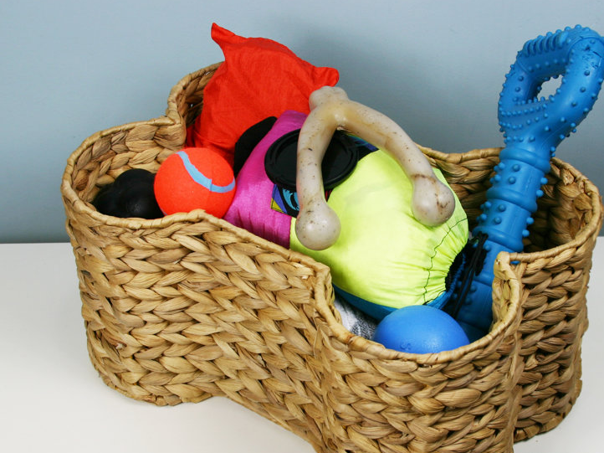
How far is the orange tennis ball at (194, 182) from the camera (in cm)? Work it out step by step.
Edge pixels: (154, 182), (235, 182)
Physical size ≈ 6.5 cm
Apparent size = 235 - 154 = 81 px
Focal length ≈ 1640 px
Depth = focal length × physical size / apparent size = 1640 × 6.5 / 81 = 131.6 cm
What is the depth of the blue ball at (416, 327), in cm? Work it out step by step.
Edge pixels: (373, 335), (467, 336)
Physical size ≈ 7.0 cm
Apparent size = √((467 - 373)² + (336 - 335)²) = 94 px
Depth = focal length × physical size / apparent size = 1640 × 7.0 / 94 = 122.1 cm
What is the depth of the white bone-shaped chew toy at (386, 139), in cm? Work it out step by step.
Edge pixels: (326, 86), (326, 249)
Physical size ≈ 12.5 cm
Apparent size = 249 - 86 = 163 px
Depth = focal length × physical size / apparent size = 1640 × 12.5 / 163 = 125.8 cm
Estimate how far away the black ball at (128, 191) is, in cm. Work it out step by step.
Edge pixels: (92, 202), (157, 203)
Physical size ≈ 5.3 cm
Apparent size = √((157 - 92)² + (203 - 202)²) = 65 px
Depth = focal length × physical size / apparent size = 1640 × 5.3 / 65 = 133.7 cm
